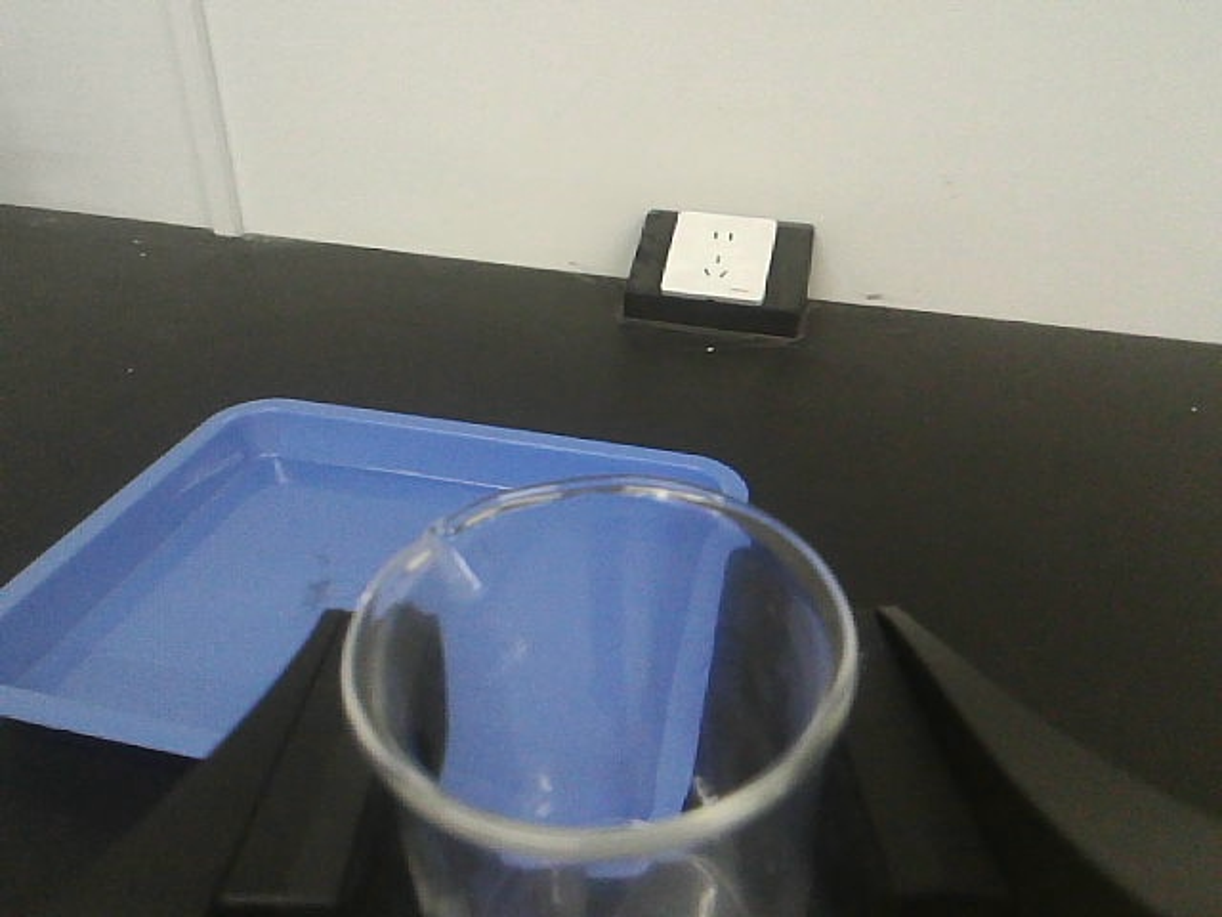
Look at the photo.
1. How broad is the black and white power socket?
145 mm
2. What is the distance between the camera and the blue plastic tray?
466 mm
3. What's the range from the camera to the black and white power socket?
788 mm
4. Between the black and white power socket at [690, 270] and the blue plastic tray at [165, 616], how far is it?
484 mm
